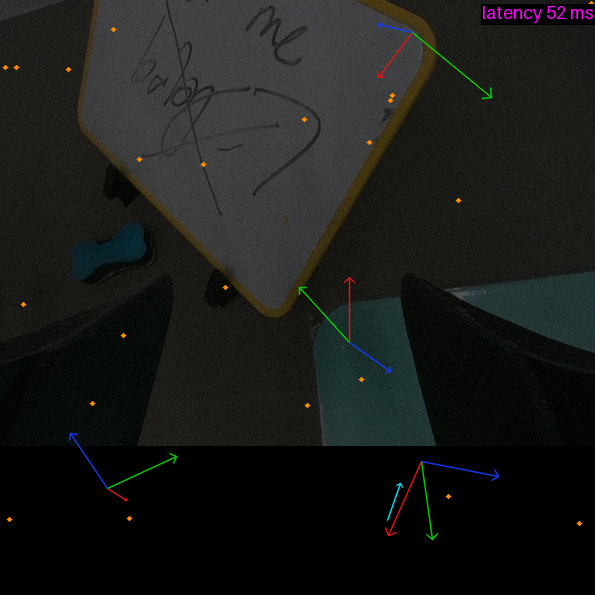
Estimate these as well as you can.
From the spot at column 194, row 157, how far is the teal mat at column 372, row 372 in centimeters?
about 21.1 centimetres

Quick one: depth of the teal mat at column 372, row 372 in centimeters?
about 27.4 centimetres

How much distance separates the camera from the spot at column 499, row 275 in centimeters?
about 28.1 centimetres

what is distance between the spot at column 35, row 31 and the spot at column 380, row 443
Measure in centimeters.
about 62.3 centimetres

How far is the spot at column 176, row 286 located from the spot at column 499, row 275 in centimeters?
about 26.0 centimetres

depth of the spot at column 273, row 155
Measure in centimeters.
about 25.4 centimetres

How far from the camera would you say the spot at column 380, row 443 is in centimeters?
about 25.8 centimetres

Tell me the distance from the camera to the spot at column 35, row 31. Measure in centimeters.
about 50.3 centimetres

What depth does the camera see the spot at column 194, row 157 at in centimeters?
about 29.8 centimetres

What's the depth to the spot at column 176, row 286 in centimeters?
about 33.0 centimetres

